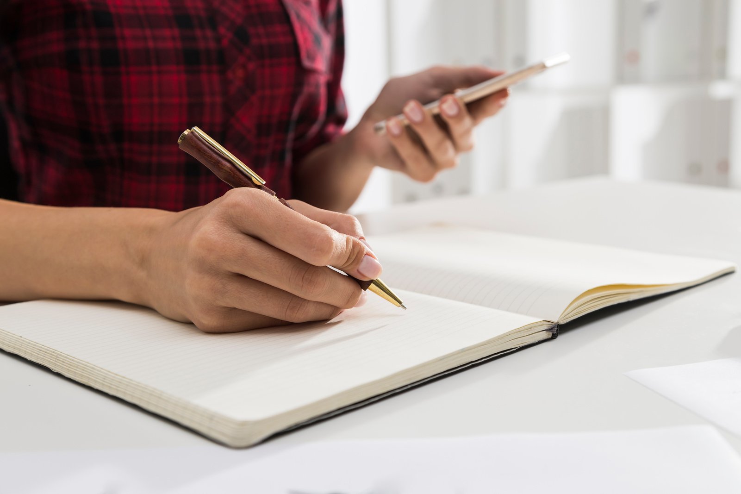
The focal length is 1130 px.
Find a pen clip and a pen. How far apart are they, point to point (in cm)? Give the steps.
Pen clip: at (227, 155), depth ≈ 49.5 cm
Pen: at (253, 180), depth ≈ 50.4 cm
Offset in the image plane ≈ 1.5 cm
Depth offset = 50.4 - 49.5 = 0.9 cm
Total distance = sqrt(offset in the image plane^2 + depth offset^2) = sqrt(1.5^2 + 0.9^2) = 1.7 cm
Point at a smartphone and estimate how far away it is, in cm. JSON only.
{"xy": [488, 87], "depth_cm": 69.6}
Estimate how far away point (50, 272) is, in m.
0.539
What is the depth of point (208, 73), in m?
0.768
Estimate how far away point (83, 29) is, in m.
0.724
